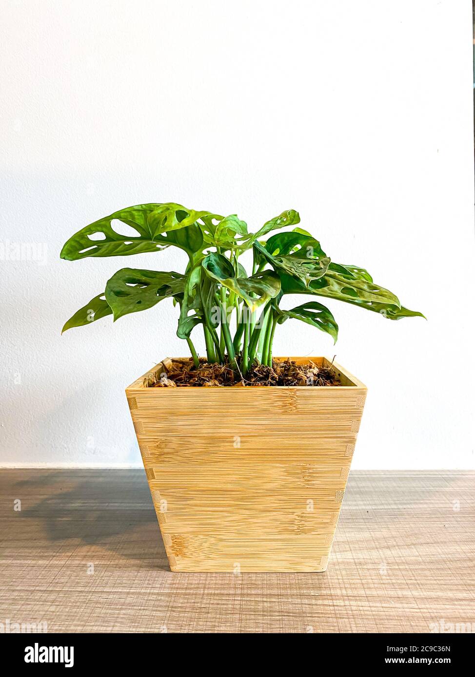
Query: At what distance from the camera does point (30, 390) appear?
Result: The depth of point (30, 390) is 70.5 centimeters.
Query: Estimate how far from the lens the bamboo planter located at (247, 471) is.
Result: The bamboo planter located at (247, 471) is at a depth of 48.2 centimeters.
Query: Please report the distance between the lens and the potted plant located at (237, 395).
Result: The potted plant located at (237, 395) appears at a camera distance of 47.1 centimeters.
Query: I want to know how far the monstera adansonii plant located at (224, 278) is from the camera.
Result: From where the picture was taken, the monstera adansonii plant located at (224, 278) is about 46.2 centimeters away.
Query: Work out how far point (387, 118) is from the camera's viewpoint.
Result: Point (387, 118) sits 67.0 centimeters from the camera.
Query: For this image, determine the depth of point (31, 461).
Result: Point (31, 461) lies at roughly 71.0 centimeters from the camera.
